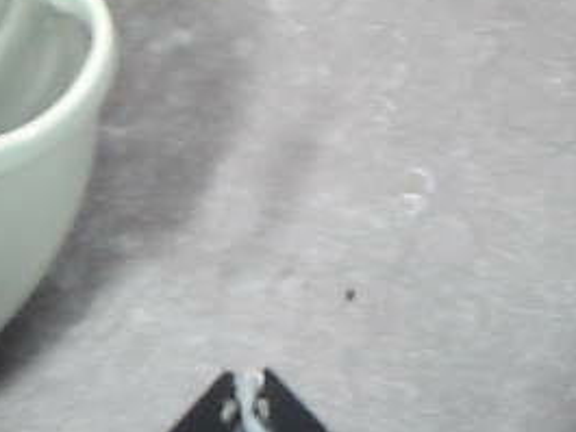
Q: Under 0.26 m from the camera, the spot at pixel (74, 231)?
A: nope
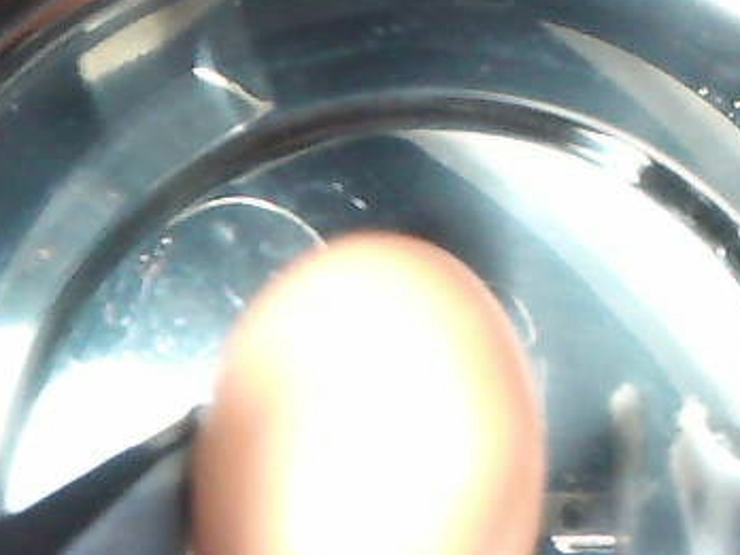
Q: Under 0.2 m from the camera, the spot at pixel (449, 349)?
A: yep
